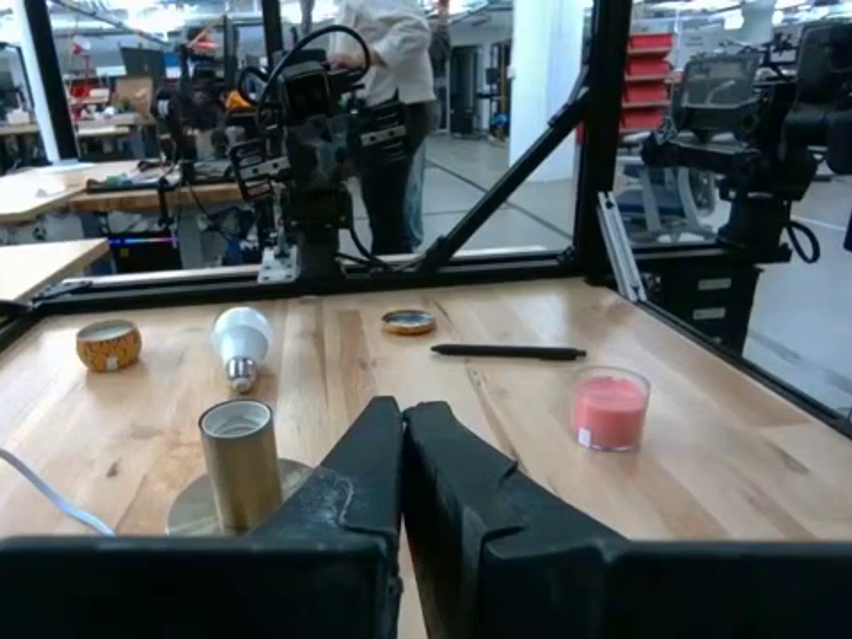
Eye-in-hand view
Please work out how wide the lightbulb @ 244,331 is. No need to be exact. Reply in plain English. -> The span of the lightbulb @ 244,331 from edge to edge is 5 cm.
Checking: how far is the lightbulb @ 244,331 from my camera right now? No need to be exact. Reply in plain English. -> The lightbulb @ 244,331 is at a depth of 53 cm.
